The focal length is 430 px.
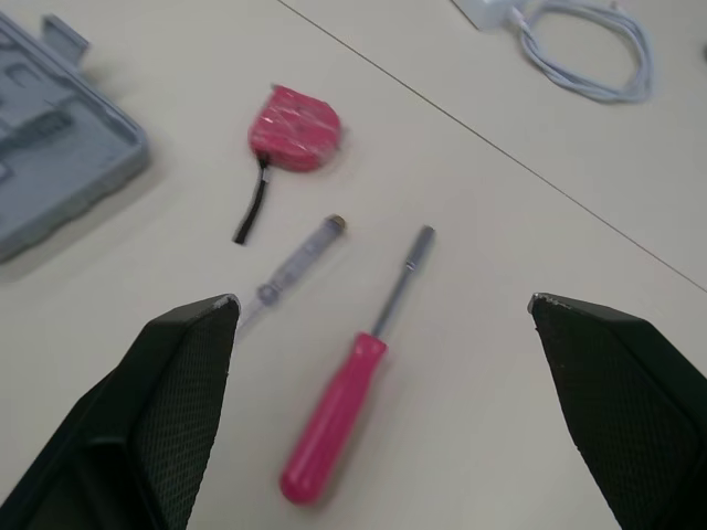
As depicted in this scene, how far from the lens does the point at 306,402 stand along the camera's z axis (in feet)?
0.72

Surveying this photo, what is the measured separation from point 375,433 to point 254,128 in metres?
0.20

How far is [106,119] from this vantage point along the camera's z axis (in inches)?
10.49

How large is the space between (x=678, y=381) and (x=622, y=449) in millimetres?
16

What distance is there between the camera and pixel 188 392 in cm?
7.1

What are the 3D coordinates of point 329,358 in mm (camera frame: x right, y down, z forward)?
(-13, 50, 233)

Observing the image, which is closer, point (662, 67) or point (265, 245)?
point (265, 245)

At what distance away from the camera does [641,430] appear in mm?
65

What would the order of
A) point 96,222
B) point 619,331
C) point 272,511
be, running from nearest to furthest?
point 619,331, point 272,511, point 96,222

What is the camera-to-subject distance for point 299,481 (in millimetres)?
194

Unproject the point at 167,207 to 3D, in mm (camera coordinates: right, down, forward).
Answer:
(-112, -35, 257)

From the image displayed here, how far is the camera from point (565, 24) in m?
0.42

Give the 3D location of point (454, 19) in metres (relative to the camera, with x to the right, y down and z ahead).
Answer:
(0.092, -0.227, 0.394)

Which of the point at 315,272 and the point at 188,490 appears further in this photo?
the point at 315,272

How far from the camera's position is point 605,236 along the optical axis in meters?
0.31

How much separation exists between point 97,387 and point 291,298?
0.18 meters

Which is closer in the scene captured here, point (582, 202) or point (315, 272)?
point (315, 272)

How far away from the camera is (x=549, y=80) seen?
1.229 feet

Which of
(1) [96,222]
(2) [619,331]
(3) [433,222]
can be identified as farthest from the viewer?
(3) [433,222]

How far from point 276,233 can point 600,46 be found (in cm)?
37.0

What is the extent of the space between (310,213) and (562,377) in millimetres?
204

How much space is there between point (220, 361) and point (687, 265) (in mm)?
345

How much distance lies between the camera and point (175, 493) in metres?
0.07
